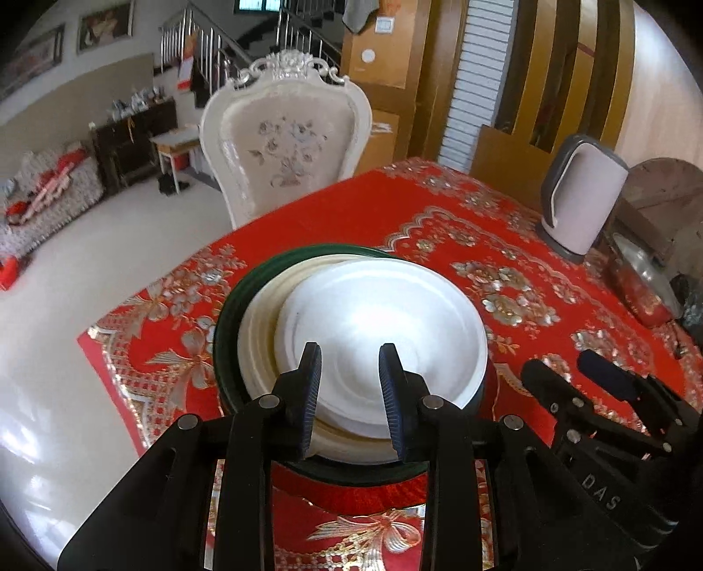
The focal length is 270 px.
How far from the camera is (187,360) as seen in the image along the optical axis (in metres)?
0.203

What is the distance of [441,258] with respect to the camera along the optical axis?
34.5 cm

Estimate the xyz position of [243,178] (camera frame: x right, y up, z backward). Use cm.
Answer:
(-28.0, 29.3, -64.4)

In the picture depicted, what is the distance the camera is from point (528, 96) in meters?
0.631

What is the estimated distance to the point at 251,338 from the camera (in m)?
0.138

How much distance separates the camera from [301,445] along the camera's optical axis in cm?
6.6

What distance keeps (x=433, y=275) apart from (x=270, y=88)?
662 millimetres

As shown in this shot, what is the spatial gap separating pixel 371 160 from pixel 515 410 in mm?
1118

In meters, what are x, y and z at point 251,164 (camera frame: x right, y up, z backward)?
(-0.256, 0.328, -0.633)

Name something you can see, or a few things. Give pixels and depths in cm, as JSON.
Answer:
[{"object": "white plate", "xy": [387, 325], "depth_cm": 18.4}, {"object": "ornate white chair", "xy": [286, 145], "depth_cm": 64.7}, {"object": "dark green bowl", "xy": [224, 325], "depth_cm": 14.2}]

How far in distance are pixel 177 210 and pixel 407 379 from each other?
219.0 centimetres

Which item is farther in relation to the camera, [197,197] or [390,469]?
[197,197]

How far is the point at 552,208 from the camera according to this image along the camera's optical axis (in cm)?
37.3

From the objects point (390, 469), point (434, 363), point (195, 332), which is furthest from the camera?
point (195, 332)

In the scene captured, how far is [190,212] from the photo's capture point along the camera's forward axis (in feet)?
5.573

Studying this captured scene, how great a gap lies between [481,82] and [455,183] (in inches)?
23.83

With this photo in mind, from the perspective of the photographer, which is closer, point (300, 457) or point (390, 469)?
point (300, 457)

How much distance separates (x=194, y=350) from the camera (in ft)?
0.695
